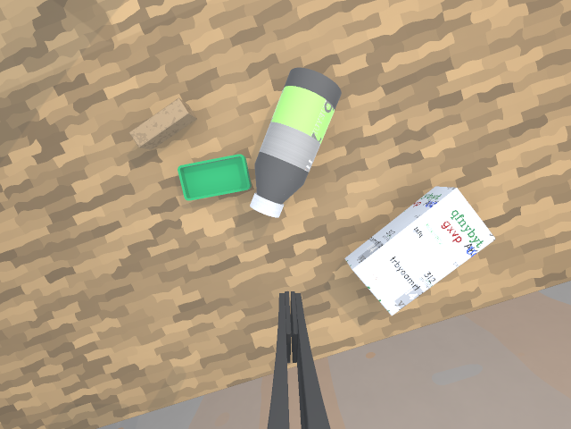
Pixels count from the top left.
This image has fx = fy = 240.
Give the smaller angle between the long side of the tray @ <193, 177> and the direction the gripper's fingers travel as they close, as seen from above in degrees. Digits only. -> 11
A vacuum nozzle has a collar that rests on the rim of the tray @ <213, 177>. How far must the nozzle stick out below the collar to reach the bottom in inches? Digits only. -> 0.3
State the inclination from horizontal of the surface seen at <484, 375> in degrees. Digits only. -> 90
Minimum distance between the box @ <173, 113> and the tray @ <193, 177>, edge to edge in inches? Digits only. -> 1.2
